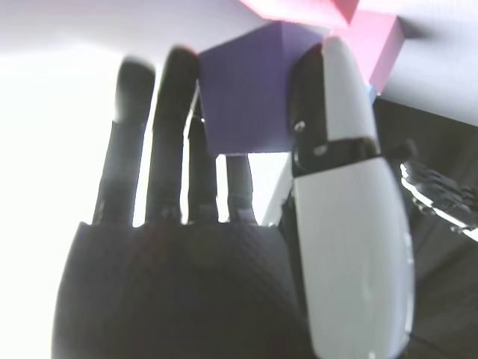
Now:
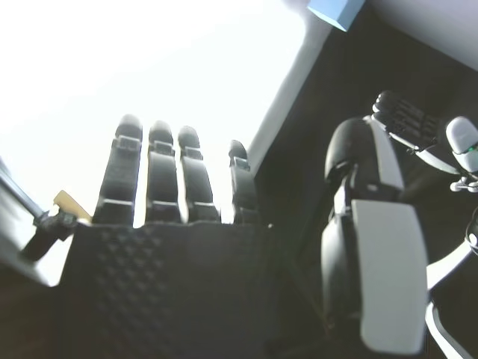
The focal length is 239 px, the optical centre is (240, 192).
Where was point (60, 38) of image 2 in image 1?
[23, 205]
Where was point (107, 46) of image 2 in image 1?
[84, 199]
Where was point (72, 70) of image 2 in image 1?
[41, 236]
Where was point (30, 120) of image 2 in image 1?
out of view
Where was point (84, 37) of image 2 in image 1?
[54, 197]
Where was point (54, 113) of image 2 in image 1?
[22, 287]
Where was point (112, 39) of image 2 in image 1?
[90, 189]
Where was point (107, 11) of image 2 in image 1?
[81, 162]
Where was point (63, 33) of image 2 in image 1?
[26, 199]
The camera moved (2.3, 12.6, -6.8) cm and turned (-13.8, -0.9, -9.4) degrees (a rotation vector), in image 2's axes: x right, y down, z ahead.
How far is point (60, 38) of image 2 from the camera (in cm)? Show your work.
In image 1: (23, 205)
Lens distortion: too large to triangulate
Estimated depth ≈ 30.0 cm
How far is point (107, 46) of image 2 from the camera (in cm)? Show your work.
In image 1: (84, 199)
Lens distortion: too large to triangulate
Estimated depth ≈ 33.6 cm
